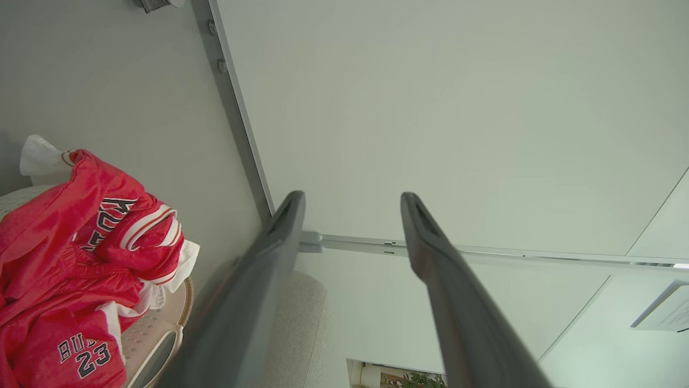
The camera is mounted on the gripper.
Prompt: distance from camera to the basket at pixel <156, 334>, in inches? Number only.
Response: 17.1

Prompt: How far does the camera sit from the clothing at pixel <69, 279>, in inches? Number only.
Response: 13.1

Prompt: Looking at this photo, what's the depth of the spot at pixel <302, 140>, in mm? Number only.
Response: 766

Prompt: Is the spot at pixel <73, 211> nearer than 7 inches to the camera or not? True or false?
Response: False.

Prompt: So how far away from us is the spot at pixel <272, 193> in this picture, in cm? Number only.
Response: 89.7

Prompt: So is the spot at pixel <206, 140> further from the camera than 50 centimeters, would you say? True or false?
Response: True.

